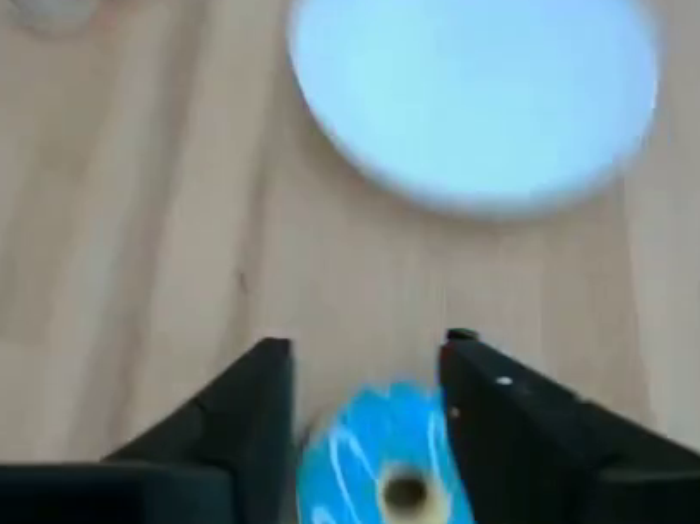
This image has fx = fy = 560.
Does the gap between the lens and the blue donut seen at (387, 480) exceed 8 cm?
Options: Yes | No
Yes
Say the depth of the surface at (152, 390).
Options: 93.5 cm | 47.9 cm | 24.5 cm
24.5 cm
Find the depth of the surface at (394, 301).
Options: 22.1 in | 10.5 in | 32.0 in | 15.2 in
10.5 in
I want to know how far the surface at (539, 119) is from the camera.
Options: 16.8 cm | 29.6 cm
29.6 cm
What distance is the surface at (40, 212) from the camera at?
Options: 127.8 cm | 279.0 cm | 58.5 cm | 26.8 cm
26.8 cm
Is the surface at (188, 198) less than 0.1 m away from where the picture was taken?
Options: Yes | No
No
